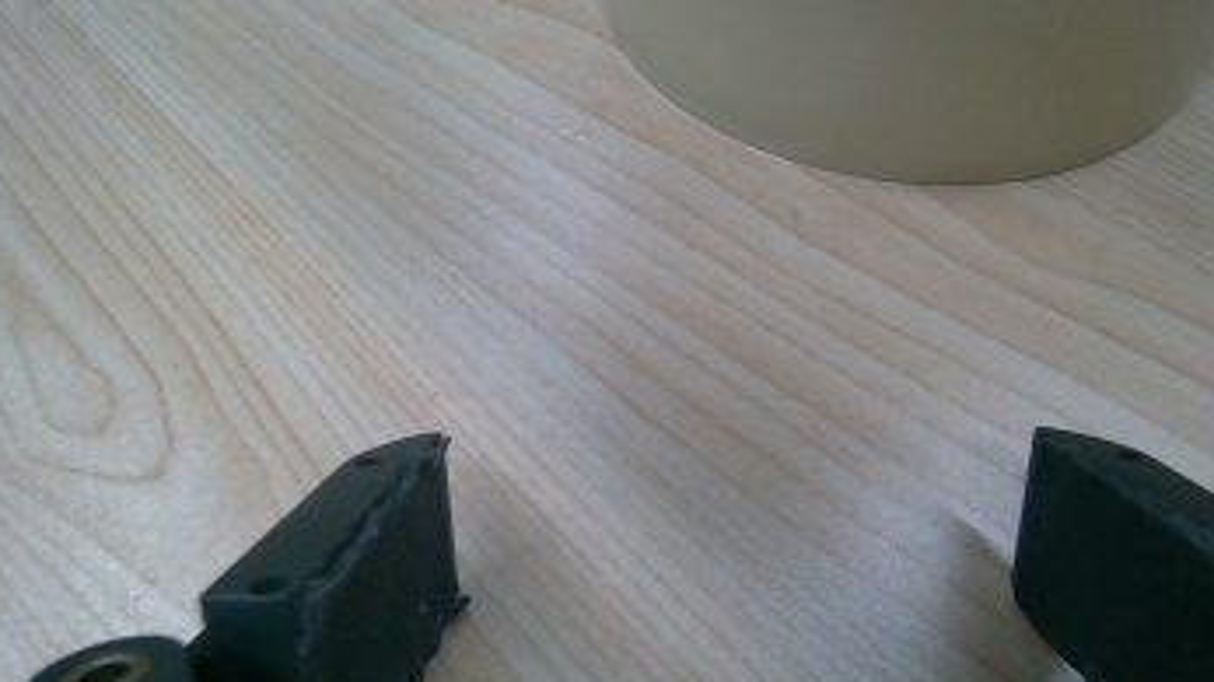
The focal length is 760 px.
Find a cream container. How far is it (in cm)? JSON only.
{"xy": [907, 89], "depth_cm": 12.4}
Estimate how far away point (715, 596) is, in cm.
10.2
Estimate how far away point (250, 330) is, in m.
0.124
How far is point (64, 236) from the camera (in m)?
0.134
